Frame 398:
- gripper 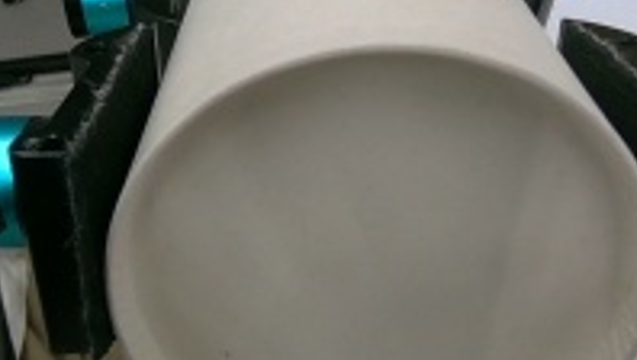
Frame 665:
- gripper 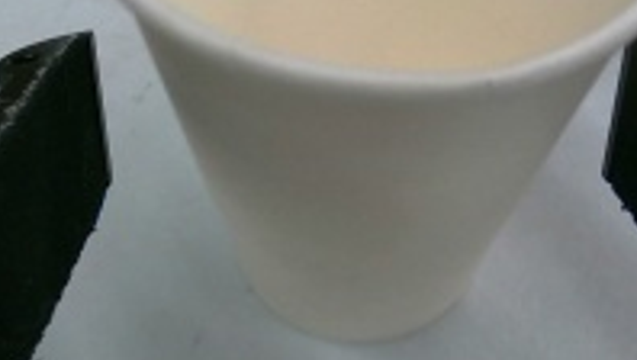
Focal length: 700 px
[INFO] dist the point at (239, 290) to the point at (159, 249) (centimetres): 2.0
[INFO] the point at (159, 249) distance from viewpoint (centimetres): 15.2
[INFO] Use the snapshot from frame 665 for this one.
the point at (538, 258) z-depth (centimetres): 15.0
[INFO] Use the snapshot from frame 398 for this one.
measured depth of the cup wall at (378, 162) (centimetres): 7.0
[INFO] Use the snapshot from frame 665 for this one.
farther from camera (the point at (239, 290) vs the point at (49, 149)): point at (239, 290)
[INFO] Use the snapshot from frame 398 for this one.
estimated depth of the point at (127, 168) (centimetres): 8.5
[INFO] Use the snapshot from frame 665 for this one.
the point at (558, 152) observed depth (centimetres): 16.5
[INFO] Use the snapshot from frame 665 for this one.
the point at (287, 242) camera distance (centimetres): 10.4
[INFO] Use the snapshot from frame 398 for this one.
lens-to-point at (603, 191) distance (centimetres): 7.1
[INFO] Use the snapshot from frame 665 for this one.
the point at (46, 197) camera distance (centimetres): 8.4
